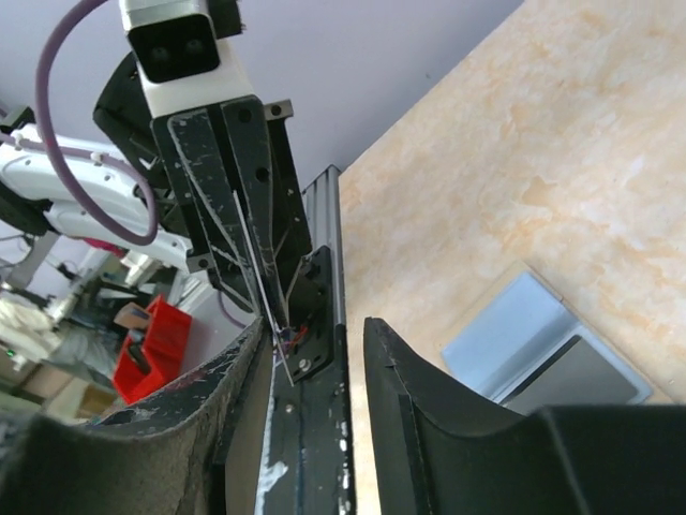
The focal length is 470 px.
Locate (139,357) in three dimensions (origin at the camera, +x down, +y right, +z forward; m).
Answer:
(0.180, -0.366, 0.822)

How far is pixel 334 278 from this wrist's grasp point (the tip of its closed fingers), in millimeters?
439

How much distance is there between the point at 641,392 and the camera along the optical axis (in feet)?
0.858

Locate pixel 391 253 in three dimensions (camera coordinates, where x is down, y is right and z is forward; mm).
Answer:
(-4, 55, 533)

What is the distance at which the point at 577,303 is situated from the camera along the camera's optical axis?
327 mm

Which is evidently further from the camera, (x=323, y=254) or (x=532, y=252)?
(x=323, y=254)

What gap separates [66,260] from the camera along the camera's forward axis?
3.322 meters

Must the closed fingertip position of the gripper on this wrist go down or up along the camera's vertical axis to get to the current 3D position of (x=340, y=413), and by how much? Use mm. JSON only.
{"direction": "down", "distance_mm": 131}

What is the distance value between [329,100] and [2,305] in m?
2.636

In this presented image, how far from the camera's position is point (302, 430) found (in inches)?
18.78

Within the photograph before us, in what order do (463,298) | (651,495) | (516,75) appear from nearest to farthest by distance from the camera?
(651,495), (463,298), (516,75)

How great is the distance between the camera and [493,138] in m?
0.499

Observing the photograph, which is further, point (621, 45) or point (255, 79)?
point (255, 79)

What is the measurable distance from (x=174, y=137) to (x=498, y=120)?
38.2 cm

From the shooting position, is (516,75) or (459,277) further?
(516,75)

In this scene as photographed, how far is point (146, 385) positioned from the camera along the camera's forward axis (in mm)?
792

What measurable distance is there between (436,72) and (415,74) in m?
0.032

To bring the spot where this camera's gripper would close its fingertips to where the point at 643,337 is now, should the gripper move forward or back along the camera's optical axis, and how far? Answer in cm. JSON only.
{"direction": "forward", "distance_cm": 13.3}

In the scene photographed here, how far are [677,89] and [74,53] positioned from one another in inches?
28.40

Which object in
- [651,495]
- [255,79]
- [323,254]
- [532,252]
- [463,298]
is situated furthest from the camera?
[255,79]

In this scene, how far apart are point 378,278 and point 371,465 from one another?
204mm

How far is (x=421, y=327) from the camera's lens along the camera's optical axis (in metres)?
0.431

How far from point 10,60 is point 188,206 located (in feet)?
1.989

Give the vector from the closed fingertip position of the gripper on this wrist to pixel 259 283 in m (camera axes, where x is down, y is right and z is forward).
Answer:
(-0.009, -0.033, 0.076)

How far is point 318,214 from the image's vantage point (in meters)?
0.738

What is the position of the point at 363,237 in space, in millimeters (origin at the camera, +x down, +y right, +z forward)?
(-25, 26, 598)

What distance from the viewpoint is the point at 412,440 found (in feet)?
0.236
